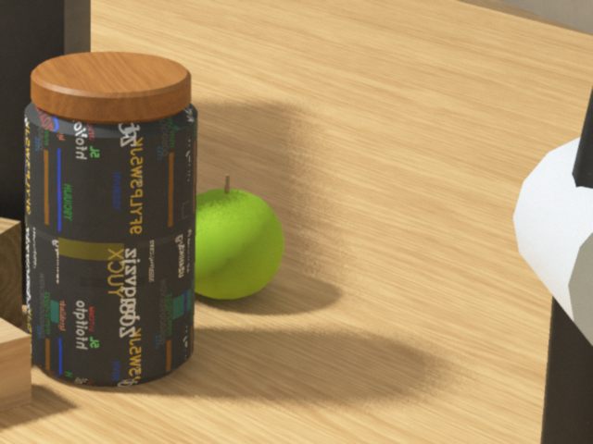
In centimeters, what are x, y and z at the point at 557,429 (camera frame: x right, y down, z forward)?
(9.5, 7.6, 75.2)

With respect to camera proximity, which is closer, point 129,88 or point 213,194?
point 129,88

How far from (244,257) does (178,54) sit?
519 millimetres

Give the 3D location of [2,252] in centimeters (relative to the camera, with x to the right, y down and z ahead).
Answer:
(-14.6, 1.5, 102.1)

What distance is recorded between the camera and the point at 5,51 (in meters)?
1.031

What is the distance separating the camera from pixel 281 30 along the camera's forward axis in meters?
1.637

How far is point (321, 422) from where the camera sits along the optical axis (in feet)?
3.134

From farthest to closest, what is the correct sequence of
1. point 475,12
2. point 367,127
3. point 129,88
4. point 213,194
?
point 475,12 → point 367,127 → point 213,194 → point 129,88

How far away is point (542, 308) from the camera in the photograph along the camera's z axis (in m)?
1.097

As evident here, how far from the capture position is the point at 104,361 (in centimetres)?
97.3

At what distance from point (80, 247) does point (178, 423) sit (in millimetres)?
93

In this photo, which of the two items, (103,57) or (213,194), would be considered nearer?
(103,57)

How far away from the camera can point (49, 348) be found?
0.982 meters

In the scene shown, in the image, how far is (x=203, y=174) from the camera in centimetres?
129.1

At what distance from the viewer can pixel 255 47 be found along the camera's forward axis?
158.4 centimetres

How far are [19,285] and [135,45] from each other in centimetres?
56.0

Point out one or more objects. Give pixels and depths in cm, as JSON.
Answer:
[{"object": "jar", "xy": [110, 217], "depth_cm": 94.9}]

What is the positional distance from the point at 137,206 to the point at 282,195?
0.314 m
